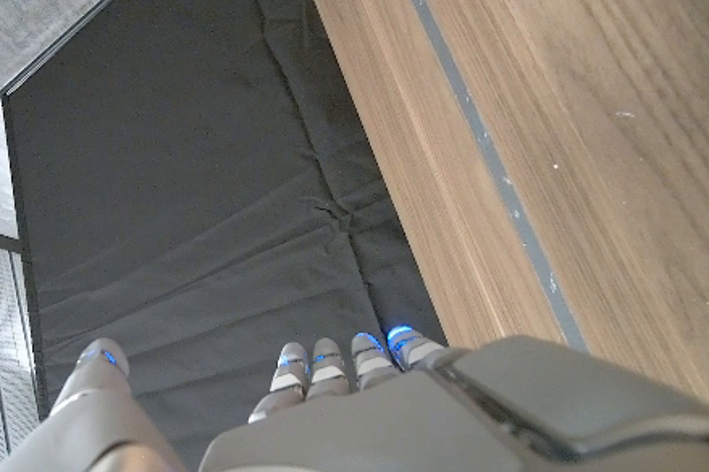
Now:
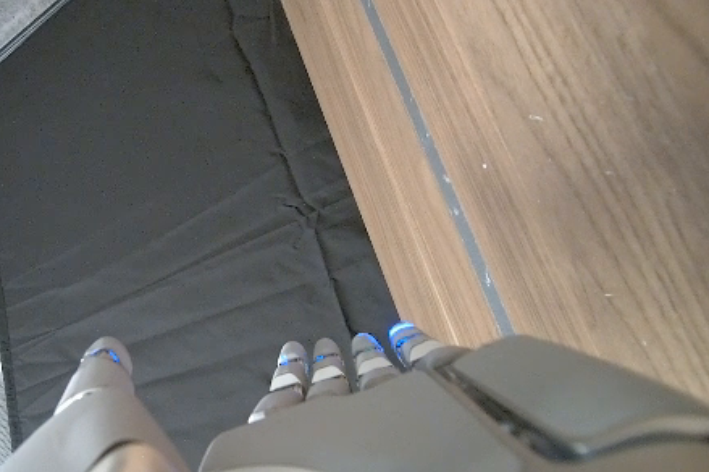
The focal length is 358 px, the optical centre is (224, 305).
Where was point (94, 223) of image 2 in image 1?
[124, 227]
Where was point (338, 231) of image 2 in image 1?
[373, 235]
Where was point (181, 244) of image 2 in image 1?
[211, 248]
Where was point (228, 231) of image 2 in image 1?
[258, 235]
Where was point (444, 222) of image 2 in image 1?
[502, 225]
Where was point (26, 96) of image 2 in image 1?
[59, 104]
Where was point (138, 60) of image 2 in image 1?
[168, 66]
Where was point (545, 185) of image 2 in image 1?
[633, 185]
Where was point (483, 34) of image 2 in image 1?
[562, 28]
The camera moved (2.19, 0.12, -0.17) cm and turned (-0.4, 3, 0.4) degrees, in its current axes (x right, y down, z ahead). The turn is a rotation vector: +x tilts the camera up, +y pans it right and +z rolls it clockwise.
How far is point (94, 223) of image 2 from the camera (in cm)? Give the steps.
Match in image 1: (124, 227)
Lens distortion: small
With the camera's turn undone = (124, 227) rotated by (0.4, -3, -0.4) degrees = (103, 224)
Disparity in x = 103 − 94 = 9 px, too small to triangulate
Depth ≈ 82.5 cm
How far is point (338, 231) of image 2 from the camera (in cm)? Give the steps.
Match in image 1: (373, 235)
Lens distortion: small
With the camera's turn undone = (373, 235) rotated by (0.4, -3, -0.4) degrees = (351, 233)
Disparity in x = 351 − 338 = 13 px
Pixels from centre = 351 − 224 = 127 px
Depth = (focal length × move right − pixels from centre × move ahead) ÷ disparity = (358 × 2.19 − 127 × (-0.17)) ÷ 13 = (784.02 − (-21.59)) ÷ 13 = 805.61 ÷ 13 = 62.0 cm
